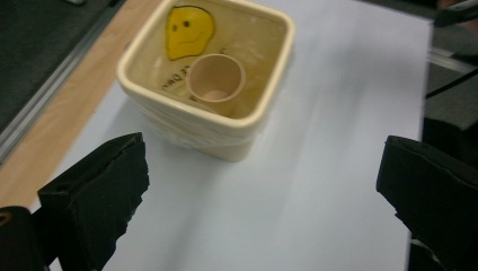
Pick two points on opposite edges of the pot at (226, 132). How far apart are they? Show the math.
Physical span ≈ 16.1 cm
Edge pixels: (133, 40), (273, 95)
Span in pixels = √((273 − 133)² + (95 − 40)²) = 150 px
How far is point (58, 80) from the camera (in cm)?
117.6
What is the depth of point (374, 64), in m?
0.436
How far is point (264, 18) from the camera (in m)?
0.289
